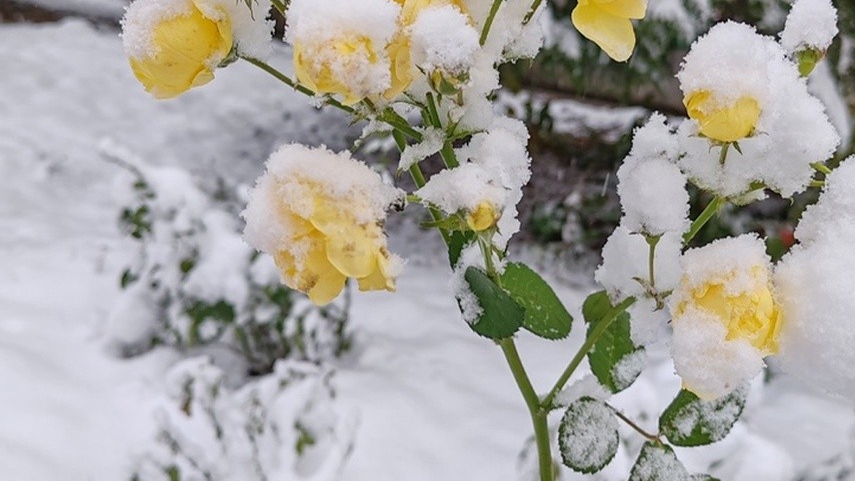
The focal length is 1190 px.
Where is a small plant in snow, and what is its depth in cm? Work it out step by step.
Location: (207, 281)
Edges: (107, 153), (315, 361)
Apparent size = √((315 − 107)² + (361 − 153)²) = 294 px
Physical size ≈ 31.0 cm
Depth = focal length × physical size ÷ apparent size = 1190 × 31.0 ÷ 294 = 125.5 cm
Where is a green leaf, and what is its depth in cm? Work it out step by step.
Location: (701, 418)
Edges: (660, 430), (746, 401)
Apparent size = √((746 − 660)² + (430 − 401)²) = 91 px
Physical size ≈ 4.4 cm
Depth = focal length × physical size ÷ apparent size = 1190 × 4.4 ÷ 91 = 57.5 cm
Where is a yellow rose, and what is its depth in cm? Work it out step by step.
Location: (724, 316)
Edges: (710, 398), (738, 236)
Apparent size = √((738 − 710)² + (398 − 236)²) = 164 px
Physical size ≈ 5.9 cm
Depth = focal length × physical size ÷ apparent size = 1190 × 5.9 ÷ 164 = 42.8 cm
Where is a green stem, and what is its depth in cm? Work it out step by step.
Location: (420, 184)
Edges: (395, 128), (448, 245)
Apparent size = √((448 − 395)² + (245 − 128)²) = 128 px
Physical size ≈ 5.5 cm
Depth = focal length × physical size ÷ apparent size = 1190 × 5.5 ÷ 128 = 51.1 cm
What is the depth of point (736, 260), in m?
0.43
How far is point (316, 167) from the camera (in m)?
0.43
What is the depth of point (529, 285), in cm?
55.5
